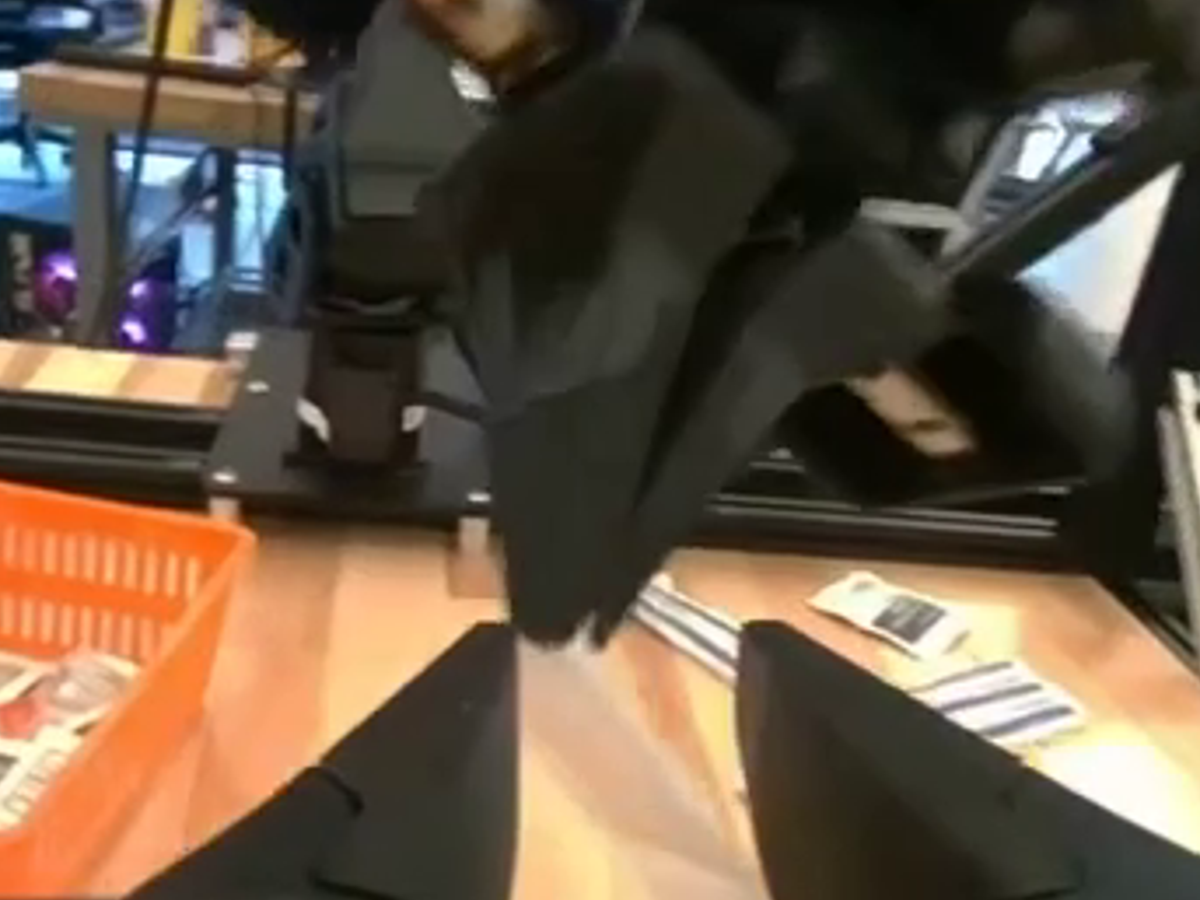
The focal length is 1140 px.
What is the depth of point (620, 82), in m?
0.16
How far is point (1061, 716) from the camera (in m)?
0.44
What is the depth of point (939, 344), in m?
0.20
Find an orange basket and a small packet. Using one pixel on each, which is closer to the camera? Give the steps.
Orange basket: pixel (29, 572), depth: about 39.2 cm
Small packet: pixel (918, 625), depth: about 49.8 cm
Comparison: 39.2 < 49.8
Closer: orange basket
